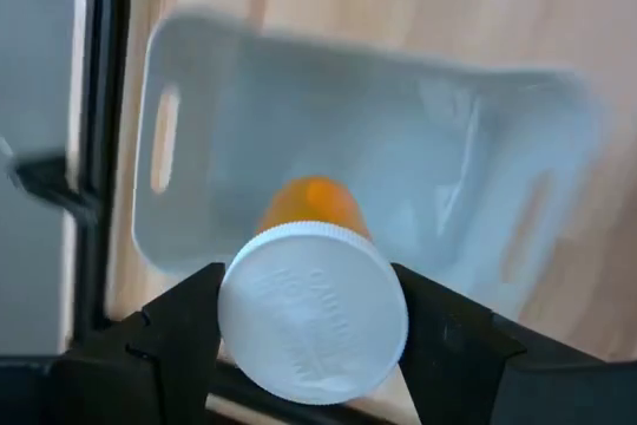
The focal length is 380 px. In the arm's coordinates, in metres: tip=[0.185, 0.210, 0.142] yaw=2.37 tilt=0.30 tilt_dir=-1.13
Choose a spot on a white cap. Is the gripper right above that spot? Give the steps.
White cap: at (310, 313)
Going straight down, the gripper lands at: (310, 282)
Error right in the image: about 0.004 m
Error up in the image: about 0.001 m
Image right, in the arm's axes = (cos(yaw), sin(yaw)) = (cos(2.37), sin(2.37)) = (-0.717, 0.697)
Image up, in the arm's axes = (-sin(yaw), cos(yaw)) = (-0.697, -0.717)
Move = error right * image right + error up * image up = 0.004 * (-0.717, 0.697) + 0.001 * (-0.697, -0.717) = (-0.004, 0.002) m
New position = tip + move = (0.185, 0.210) + (-0.004, 0.002) = (0.181, 0.212) m
Distance to move = sqrt((-0.004)^2 + 0.002^2) = 0.004 m
Lined up (within 0.02 m)? 0.004 < 0.02, so yes
